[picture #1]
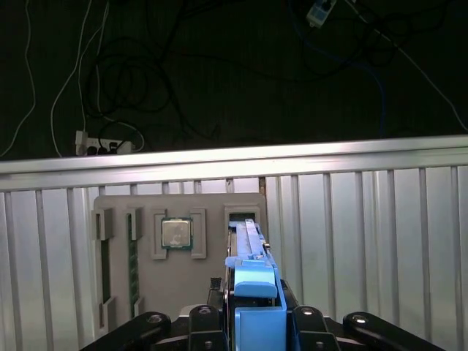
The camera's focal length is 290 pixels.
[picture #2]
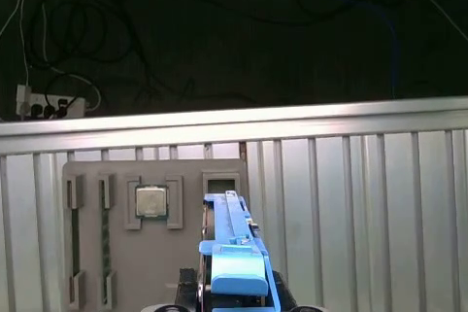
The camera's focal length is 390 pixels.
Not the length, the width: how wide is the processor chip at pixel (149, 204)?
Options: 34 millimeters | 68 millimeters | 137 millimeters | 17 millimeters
34 millimeters
